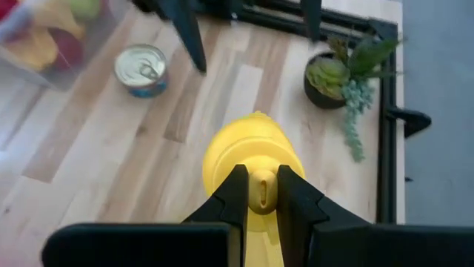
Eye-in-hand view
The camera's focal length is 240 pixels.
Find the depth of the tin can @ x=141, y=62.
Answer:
40.1cm
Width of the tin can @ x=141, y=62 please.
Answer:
8.2cm
